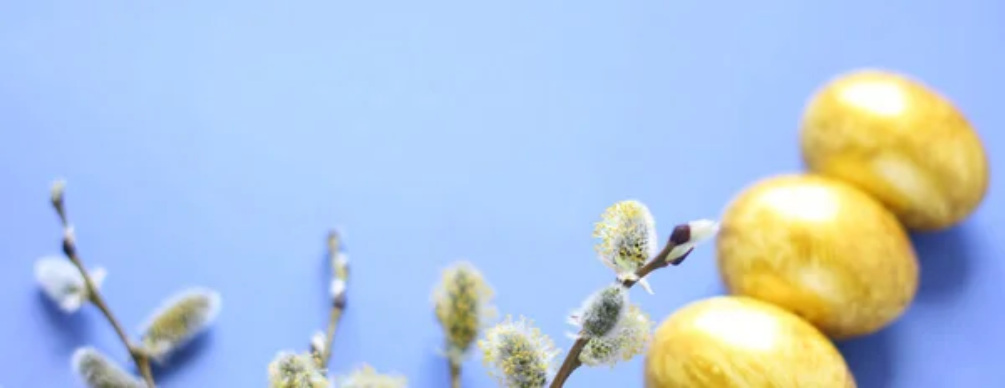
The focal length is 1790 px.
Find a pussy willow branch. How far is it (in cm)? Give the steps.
Pixel: (337, 296)
Opposite edges: (327, 367), (337, 233)
Apparent span = sqrt((337 - 327)^2 + (367 - 233)^2) = 134 px
Physical span: about 3.9 cm
Distance from the camera = focal length * physical span / apparent span = 1790 * 3.9 / 134 = 52.1 cm
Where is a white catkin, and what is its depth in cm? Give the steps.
Pixel: (180, 321)
Opposite edges: (144, 350), (215, 291)
Apparent span = sqrt((215 - 144)^2 + (350 - 291)^2) = 92 px
Physical span: about 2.6 cm
Distance from the camera = focal length * physical span / apparent span = 1790 * 2.6 / 92 = 50.6 cm
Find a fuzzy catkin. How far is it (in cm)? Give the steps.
Pixel: (461, 308)
Opposite edges: (458, 363), (464, 263)
Apparent span = sqrt((464 - 458)^2 + (363 - 263)^2) = 100 px
Physical span: about 2.6 cm
Distance from the camera = focal length * physical span / apparent span = 1790 * 2.6 / 100 = 46.5 cm
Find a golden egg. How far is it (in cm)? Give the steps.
Pixel: (818, 253)
Opposite edges: (722, 216), (915, 291)
Apparent span = sqrt((915 - 722)^2 + (291 - 216)^2) = 207 px
Physical span: about 5.6 cm
Distance from the camera = focal length * physical span / apparent span = 1790 * 5.6 / 207 = 48.4 cm
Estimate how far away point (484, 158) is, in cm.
55.0
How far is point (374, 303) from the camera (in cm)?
52.5
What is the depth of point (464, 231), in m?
0.54
